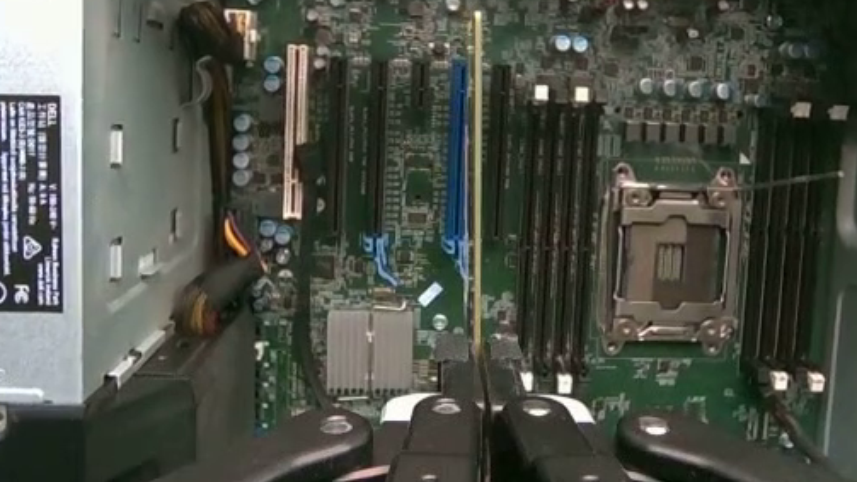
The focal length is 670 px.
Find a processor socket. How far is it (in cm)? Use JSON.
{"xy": [670, 235], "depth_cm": 35.3}
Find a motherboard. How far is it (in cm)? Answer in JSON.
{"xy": [614, 205], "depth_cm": 35.2}
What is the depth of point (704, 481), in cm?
9.1
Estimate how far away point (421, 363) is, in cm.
35.2
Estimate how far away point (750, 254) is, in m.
0.359
